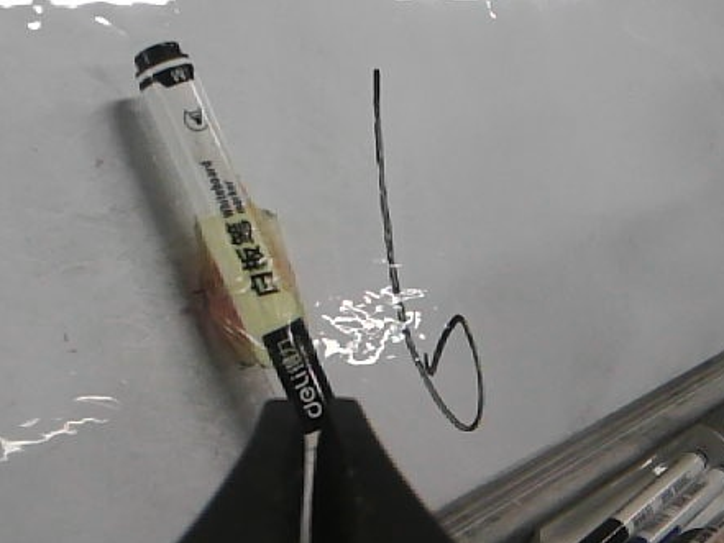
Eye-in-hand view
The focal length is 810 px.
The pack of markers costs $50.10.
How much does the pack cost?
The pack of markers costs $50.10.
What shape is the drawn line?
It is a long, nearly straight stroke that curls into a loop at the bottom.
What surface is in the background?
It is a glossy, whitish-grey board that looks like a whiteboard.
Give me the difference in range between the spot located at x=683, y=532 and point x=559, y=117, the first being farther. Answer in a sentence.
The spot located at x=683, y=532 sits 0.204 meters further back.
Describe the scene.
A dark gripper holds a whiteboard marker with tape around its middle in front of a shiny whiteboard. A black looping line is drawn on the board, and more markers or pens sit in a holder at the lower right.
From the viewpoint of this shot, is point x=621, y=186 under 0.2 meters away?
nope
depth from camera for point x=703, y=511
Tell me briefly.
About 0.553 meters from the camera.
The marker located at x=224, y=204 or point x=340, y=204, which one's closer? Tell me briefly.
Closer: the marker located at x=224, y=204
